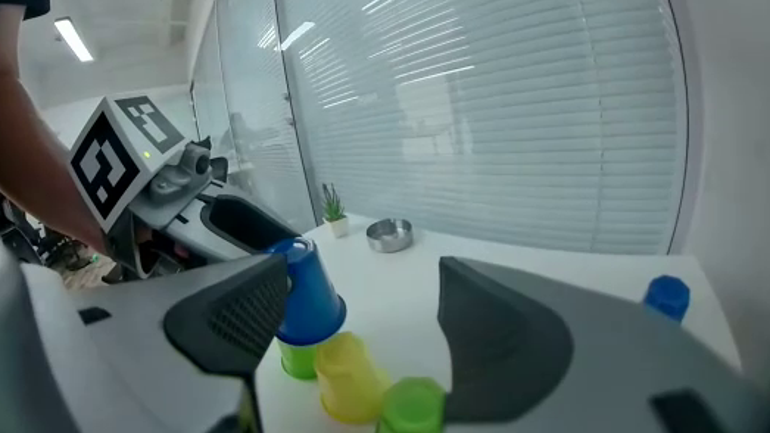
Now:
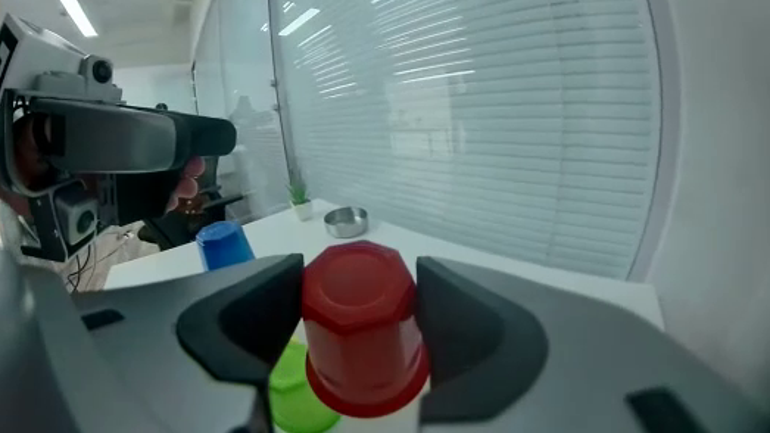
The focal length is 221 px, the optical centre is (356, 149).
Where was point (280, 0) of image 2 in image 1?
[285, 13]
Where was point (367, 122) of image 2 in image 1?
[391, 130]
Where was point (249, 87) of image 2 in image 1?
[250, 103]
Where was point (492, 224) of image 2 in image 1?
[528, 220]
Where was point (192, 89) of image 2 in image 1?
[191, 109]
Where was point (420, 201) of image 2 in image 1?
[453, 205]
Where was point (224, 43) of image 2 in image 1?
[223, 60]
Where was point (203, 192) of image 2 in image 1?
hidden
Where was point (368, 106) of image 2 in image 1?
[392, 114]
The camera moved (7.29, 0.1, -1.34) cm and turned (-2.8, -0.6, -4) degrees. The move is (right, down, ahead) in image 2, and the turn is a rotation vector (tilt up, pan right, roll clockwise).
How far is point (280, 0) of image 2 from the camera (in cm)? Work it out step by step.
Match in image 1: (285, 13)
Lens distortion: too large to triangulate
Depth ≈ 76.9 cm
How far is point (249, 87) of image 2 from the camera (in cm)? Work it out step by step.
Match in image 1: (250, 103)
Lens distortion: too large to triangulate
Depth ≈ 112.2 cm
